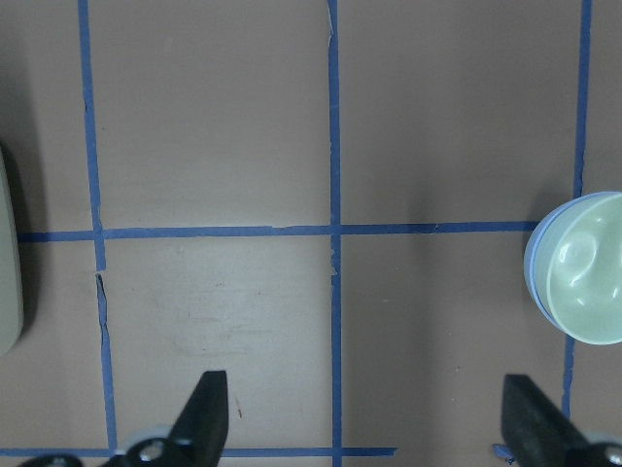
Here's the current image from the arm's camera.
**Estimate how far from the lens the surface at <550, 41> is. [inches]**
16.9 in

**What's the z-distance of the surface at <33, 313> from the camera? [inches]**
18.7 in

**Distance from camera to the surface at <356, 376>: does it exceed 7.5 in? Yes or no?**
yes

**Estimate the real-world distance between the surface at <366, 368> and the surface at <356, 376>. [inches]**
0.6 in

